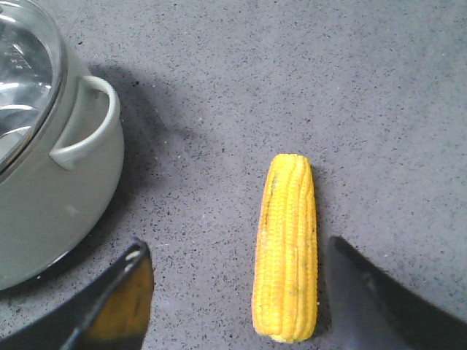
In the wrist view, the vertical jog that puts the tool tip in line with the corn at [284, 299] is 11.2 cm down.
The gripper's remaining advance to be level with the pot at [62, 135] is 14.8 cm.
Laterally, the pot at [62, 135] lies away from the gripper tips by 12.1 cm left.
With respect to the gripper tips, the lateral displacement of the corn at [284, 299] is 3.7 cm right.
The z-distance from the camera to the corn at [284, 299] is 26.4 cm.
